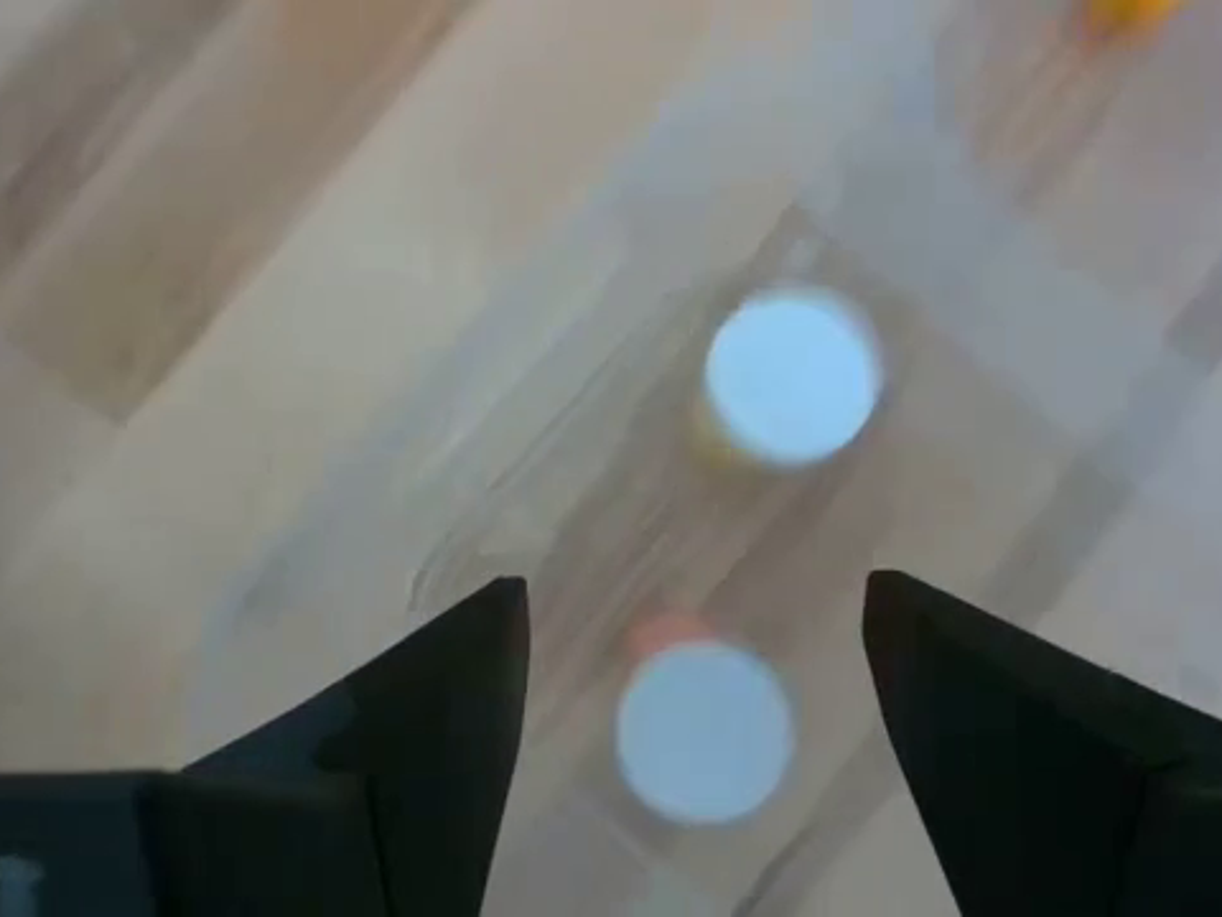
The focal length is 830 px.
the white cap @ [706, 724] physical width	1.1 inches
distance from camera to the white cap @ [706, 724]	4.9 inches
